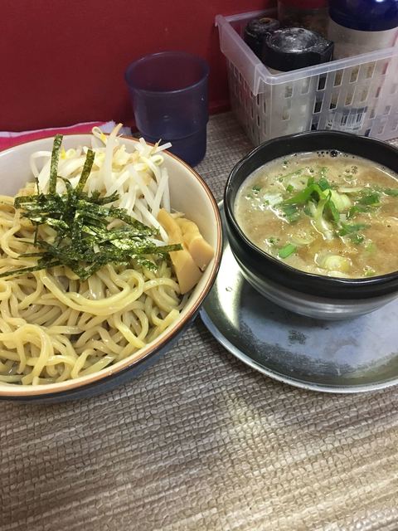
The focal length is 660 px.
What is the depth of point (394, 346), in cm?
45.1
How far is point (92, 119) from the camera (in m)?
0.648
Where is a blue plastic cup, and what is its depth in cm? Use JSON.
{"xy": [172, 101], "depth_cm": 57.0}
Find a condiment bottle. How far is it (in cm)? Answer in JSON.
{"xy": [300, 87], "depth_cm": 56.2}
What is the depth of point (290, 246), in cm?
44.6
